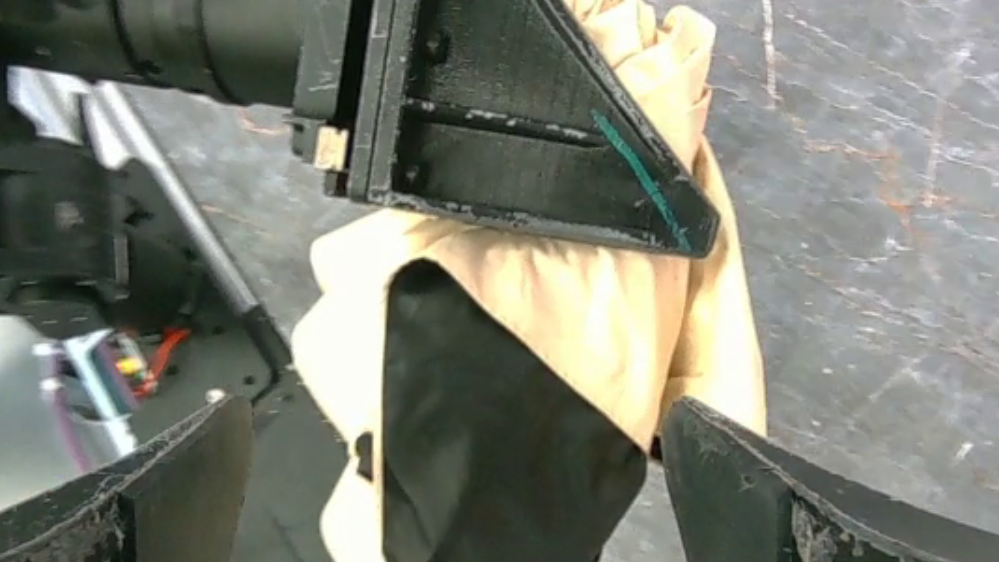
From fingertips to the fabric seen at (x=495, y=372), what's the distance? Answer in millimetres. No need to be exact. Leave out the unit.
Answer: 28
